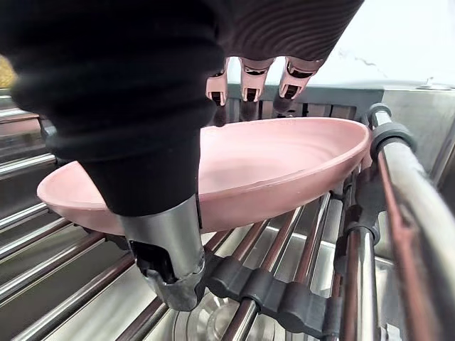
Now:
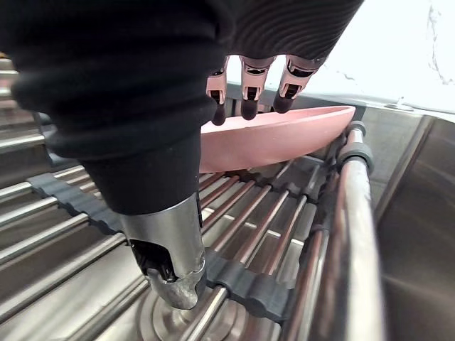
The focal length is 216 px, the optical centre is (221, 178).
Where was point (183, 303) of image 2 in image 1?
on the gripper
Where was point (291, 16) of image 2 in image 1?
on the gripper
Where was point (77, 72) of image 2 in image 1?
on the gripper
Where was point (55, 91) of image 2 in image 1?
on the gripper
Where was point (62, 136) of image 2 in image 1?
on the gripper
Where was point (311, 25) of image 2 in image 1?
on the gripper
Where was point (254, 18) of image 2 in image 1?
on the gripper
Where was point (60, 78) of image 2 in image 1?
on the gripper
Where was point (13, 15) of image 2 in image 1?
on the gripper
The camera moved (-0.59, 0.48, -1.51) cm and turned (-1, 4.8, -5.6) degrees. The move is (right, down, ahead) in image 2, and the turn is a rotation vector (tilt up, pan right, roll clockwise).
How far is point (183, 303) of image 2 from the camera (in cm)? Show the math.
Same point in image 1: it moves with the camera, so can't triangulate
Depth by eye: about 9.1 cm
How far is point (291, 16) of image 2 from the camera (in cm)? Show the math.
Same point in image 1: it moves with the camera, so can't triangulate
Depth by eye: about 6.3 cm
